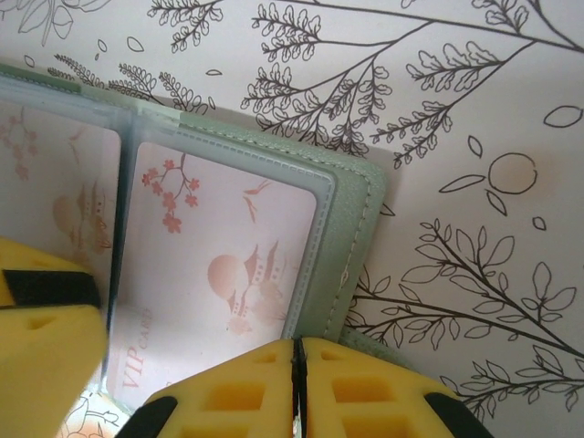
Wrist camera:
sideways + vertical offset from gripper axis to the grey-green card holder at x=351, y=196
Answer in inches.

0.5 inches right, 1.6 inches up.

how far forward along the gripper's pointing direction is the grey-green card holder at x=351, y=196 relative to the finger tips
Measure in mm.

9 millimeters.

